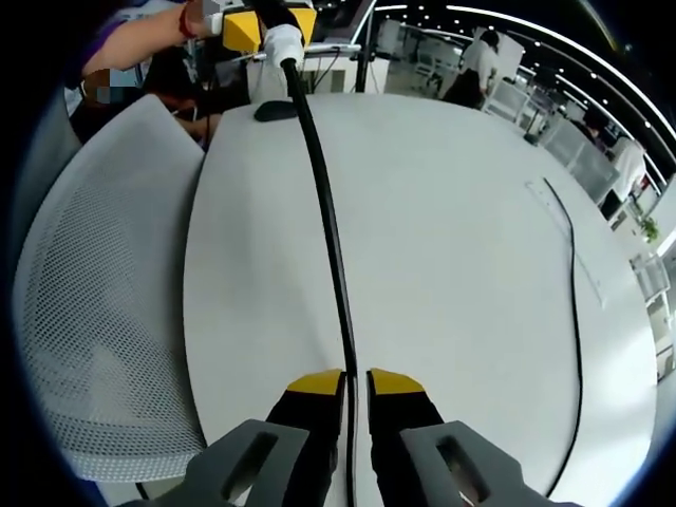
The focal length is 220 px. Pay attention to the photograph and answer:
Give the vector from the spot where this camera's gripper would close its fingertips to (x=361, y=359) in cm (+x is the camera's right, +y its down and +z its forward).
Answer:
(0.7, 1.0, 3.0)

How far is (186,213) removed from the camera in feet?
0.806

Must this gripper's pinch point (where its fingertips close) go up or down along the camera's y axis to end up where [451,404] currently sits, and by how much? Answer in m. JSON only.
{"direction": "down", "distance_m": 0.049}

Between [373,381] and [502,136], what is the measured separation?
29.61 inches

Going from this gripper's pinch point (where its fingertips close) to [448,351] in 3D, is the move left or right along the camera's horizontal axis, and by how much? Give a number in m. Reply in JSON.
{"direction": "right", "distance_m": 0.079}

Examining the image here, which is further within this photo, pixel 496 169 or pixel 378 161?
pixel 496 169

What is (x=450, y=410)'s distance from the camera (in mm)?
135

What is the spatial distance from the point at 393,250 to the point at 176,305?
232mm

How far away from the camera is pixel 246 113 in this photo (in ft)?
1.299

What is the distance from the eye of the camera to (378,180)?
0.270 meters

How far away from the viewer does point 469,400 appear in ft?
0.452

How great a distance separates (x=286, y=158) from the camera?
285 mm

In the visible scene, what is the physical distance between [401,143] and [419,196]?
0.146 metres

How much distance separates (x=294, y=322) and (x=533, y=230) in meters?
0.359

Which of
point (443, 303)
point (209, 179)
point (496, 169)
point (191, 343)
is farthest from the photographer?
point (496, 169)

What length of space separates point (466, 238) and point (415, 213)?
6.6 cm

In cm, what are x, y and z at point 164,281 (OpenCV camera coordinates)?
(-19.5, 2.0, 18.1)

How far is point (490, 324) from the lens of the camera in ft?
0.577

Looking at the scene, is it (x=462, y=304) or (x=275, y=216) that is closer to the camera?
(x=462, y=304)

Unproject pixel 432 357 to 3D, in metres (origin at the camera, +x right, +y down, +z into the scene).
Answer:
(0.068, 0.076, 0.159)

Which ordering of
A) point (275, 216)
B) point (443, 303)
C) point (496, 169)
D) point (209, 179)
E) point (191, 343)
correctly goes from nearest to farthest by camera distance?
1. point (191, 343)
2. point (443, 303)
3. point (275, 216)
4. point (209, 179)
5. point (496, 169)

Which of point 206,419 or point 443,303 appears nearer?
point 206,419

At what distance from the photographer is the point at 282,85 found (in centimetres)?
123.7

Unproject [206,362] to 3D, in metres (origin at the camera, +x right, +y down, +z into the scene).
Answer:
(-0.111, 0.079, 0.140)

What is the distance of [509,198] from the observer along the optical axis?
11.56 inches

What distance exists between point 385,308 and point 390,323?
1.3cm

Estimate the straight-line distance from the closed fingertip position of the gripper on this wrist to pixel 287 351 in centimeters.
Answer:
5.6
